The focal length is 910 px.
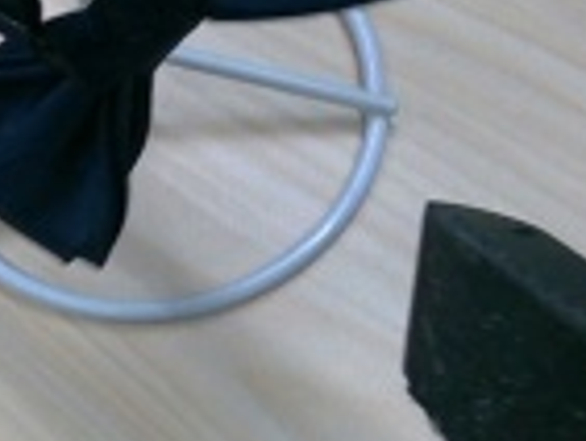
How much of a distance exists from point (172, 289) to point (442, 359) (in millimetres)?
145

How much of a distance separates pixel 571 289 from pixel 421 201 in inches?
6.66

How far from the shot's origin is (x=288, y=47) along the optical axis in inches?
10.69

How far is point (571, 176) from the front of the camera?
0.261 m

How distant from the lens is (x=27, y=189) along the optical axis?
184 millimetres

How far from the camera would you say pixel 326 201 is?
251 mm

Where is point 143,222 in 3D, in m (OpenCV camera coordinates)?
(-0.041, 0.001, 0.245)

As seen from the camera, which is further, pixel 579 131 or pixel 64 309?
pixel 579 131

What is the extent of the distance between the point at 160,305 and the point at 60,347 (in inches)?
1.11

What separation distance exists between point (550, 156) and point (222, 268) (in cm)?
9.2

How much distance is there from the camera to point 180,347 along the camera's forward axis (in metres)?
0.233

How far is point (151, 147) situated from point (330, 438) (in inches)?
3.60

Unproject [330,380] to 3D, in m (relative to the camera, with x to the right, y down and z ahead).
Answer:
(0.008, 0.040, 0.233)

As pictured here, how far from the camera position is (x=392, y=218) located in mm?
252

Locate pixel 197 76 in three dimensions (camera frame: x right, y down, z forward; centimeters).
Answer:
(-2.8, -4.2, 26.4)

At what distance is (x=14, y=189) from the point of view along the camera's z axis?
0.184 meters

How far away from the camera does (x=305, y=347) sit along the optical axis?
0.773ft

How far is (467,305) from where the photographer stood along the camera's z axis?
3.75 inches

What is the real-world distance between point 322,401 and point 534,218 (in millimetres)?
74

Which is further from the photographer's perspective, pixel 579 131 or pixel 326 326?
pixel 579 131
